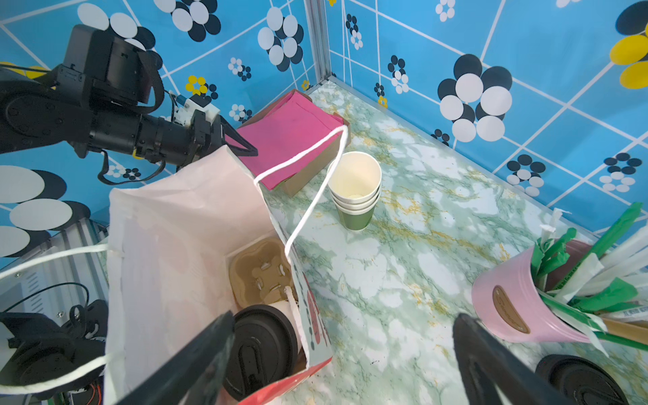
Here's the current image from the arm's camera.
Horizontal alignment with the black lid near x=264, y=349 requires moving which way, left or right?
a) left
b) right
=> a
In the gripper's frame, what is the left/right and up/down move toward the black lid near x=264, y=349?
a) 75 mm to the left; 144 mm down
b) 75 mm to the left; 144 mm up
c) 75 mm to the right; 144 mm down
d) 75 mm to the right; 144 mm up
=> a
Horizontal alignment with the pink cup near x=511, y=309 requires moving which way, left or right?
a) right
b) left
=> a
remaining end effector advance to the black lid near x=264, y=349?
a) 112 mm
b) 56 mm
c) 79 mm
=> c
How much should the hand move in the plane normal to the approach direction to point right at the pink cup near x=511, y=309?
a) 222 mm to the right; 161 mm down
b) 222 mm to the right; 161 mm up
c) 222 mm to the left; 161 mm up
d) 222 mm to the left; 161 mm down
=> a
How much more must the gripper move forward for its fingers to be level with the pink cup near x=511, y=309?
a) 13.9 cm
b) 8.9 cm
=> a
